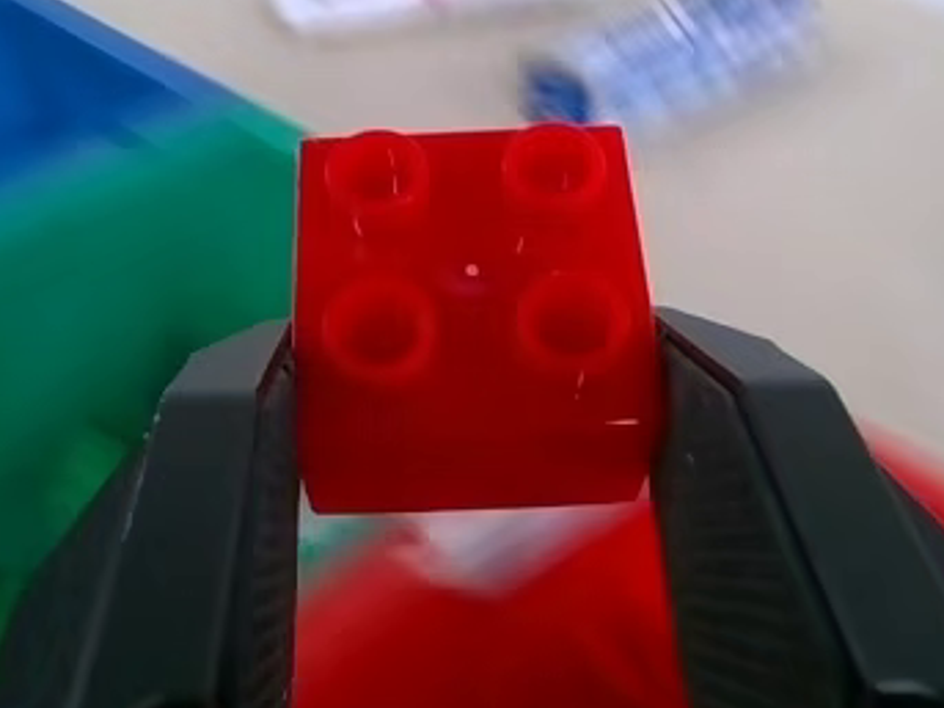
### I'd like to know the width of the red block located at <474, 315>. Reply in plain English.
The red block located at <474, 315> has a width of 30 millimeters.

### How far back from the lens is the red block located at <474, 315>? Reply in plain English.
The z-distance from the camera to the red block located at <474, 315> is 93 millimeters.

